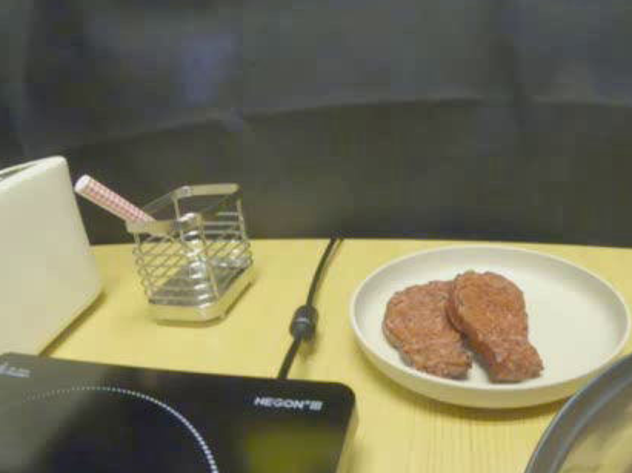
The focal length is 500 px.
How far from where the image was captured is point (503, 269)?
436 mm

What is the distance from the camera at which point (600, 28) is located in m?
0.448

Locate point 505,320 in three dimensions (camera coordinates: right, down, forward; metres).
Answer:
(0.141, 0.070, 0.343)

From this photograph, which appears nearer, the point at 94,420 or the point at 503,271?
the point at 94,420

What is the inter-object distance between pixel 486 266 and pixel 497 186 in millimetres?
159

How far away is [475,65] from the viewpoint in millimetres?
508

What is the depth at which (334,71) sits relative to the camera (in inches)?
21.55

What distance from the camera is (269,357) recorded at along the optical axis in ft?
1.268

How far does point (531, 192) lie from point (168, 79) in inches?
19.01

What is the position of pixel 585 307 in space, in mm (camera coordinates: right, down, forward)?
(222, 63, 359)

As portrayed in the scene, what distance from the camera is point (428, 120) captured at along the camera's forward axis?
0.547 m

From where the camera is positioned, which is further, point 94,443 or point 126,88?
point 126,88

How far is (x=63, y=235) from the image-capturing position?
1.521ft

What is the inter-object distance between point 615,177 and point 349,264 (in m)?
0.336

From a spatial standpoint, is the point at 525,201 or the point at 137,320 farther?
the point at 525,201

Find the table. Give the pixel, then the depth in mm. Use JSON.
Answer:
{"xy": [434, 455], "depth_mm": 251}

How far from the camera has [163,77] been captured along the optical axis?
59.0cm

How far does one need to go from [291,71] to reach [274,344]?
356 millimetres
